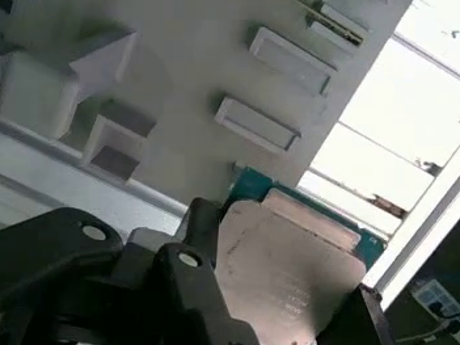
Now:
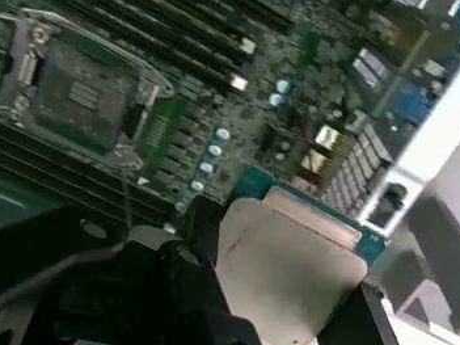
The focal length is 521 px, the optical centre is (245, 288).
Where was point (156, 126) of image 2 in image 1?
out of view
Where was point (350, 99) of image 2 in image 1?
out of view
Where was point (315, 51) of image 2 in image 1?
out of view
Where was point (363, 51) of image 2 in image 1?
out of view
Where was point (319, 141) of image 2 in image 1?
out of view
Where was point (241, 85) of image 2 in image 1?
out of view
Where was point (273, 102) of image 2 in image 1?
out of view
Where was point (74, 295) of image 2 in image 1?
on the gripper
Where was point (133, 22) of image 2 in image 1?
out of view
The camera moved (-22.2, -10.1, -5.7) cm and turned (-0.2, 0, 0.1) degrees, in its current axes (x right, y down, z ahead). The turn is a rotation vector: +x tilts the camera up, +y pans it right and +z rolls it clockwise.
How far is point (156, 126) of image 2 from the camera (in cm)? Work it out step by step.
Same point in image 1: out of view, so can't triangulate
Depth ≈ 35.1 cm
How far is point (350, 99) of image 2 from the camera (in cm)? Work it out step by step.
Same point in image 1: out of view, so can't triangulate
Depth ≈ 32.8 cm
